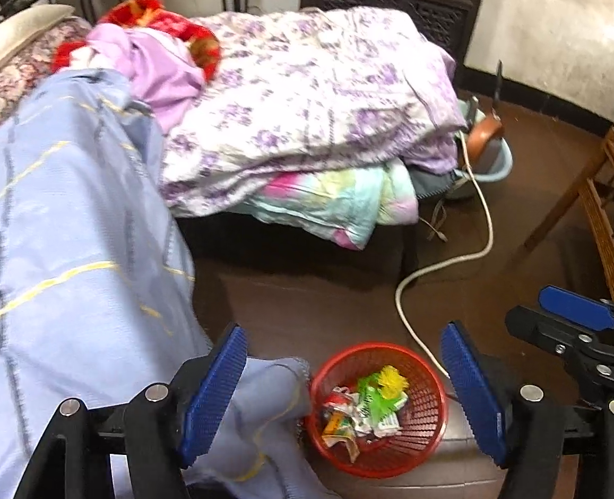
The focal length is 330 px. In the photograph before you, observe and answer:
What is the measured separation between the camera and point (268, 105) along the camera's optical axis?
45.3cm

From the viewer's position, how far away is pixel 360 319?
681mm

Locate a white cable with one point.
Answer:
(447, 262)

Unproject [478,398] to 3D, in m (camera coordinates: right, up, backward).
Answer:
(0.046, -0.042, -0.075)

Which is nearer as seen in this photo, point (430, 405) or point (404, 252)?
point (430, 405)

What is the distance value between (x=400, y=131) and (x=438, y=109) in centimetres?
6.4

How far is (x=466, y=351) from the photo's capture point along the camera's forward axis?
89 mm

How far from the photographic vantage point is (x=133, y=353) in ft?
0.49

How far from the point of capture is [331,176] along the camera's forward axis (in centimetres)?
47.4

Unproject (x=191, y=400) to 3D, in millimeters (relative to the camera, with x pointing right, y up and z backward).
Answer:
(-31, -39, -75)

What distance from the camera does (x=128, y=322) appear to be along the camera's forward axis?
16.1 centimetres

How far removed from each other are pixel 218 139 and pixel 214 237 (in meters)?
0.37

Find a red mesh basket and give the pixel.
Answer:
(411, 453)

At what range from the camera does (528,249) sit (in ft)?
2.54

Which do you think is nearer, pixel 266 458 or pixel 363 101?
pixel 266 458

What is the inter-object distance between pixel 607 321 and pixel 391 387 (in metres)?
0.39

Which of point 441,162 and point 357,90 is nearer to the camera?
point 357,90

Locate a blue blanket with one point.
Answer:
[42, 264]

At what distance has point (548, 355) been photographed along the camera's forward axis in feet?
2.00

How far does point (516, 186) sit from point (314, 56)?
770mm
